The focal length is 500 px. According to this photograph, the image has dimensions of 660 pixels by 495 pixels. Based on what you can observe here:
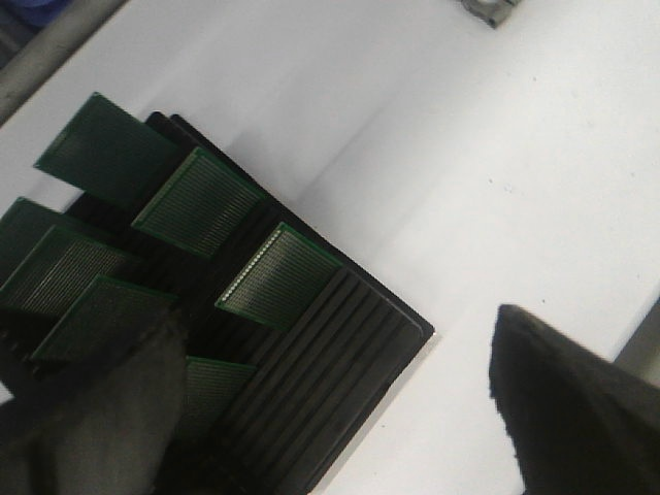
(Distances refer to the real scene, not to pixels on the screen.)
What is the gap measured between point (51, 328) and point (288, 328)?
149mm

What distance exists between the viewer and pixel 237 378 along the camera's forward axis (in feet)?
1.092

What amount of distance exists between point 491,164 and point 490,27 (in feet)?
0.379

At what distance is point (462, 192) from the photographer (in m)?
0.385

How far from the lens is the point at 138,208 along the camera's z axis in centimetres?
37.2

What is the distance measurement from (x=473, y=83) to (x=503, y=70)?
0.083 ft

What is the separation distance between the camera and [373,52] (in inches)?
16.30

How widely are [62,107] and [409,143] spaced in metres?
0.290

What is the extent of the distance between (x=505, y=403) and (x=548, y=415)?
16mm

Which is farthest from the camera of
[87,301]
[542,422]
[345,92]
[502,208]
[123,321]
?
[345,92]

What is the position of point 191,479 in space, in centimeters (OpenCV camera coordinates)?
(-8.2, 15.0, 30.1)

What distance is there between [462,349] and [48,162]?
0.300 metres

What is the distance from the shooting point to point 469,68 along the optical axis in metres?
0.404

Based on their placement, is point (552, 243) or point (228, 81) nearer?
point (552, 243)

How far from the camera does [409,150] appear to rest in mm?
395

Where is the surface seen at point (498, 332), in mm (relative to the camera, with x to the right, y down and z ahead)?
(35, 23, 106)

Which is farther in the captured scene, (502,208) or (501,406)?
(502,208)

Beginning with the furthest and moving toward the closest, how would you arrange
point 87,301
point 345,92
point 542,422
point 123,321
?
point 345,92
point 123,321
point 87,301
point 542,422

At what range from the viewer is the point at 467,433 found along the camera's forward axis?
351 millimetres

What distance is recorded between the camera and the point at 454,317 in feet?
1.204

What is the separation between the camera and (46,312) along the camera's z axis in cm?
32.9

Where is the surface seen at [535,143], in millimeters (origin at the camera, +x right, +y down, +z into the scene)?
(156, -61, 387)

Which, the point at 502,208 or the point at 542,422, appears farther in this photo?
the point at 502,208
